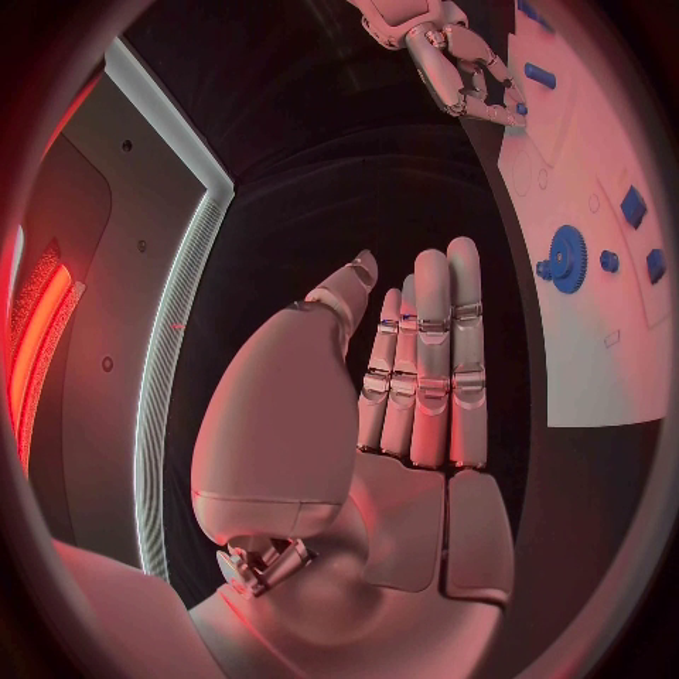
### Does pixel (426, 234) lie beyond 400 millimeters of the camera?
Yes.

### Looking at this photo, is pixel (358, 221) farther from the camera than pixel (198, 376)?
No.

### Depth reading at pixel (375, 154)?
~803 millimeters.

